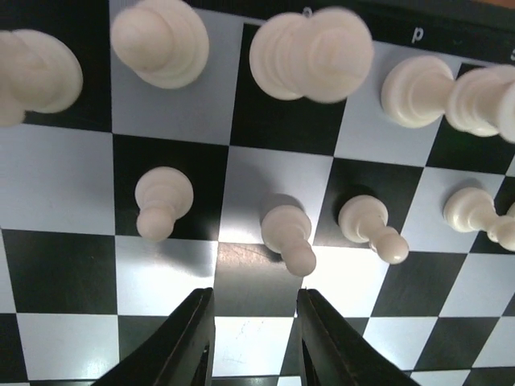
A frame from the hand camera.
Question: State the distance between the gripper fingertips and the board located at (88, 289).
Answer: Close to 5.5 centimeters.

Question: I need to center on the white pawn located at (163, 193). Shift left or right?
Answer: Confirmed: left.

